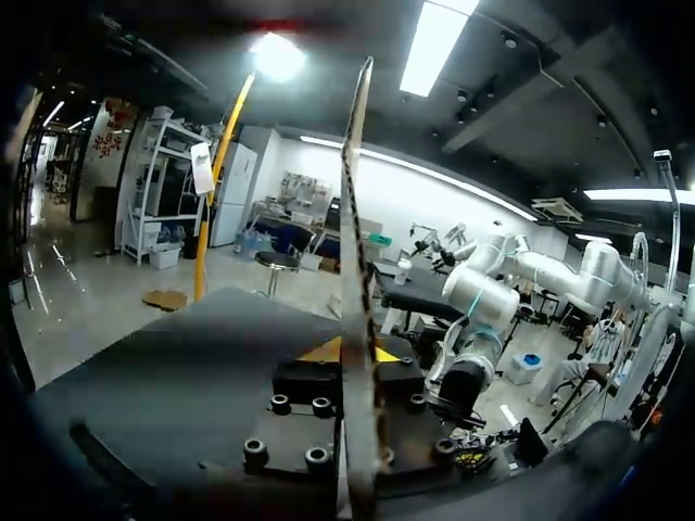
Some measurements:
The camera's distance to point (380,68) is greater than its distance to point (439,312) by 108 cm.
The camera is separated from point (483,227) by 467 cm.
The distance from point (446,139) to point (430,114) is 62 cm.
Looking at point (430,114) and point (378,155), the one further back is point (378,155).
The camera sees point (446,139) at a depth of 367 cm.
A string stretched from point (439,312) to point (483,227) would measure 435 cm.
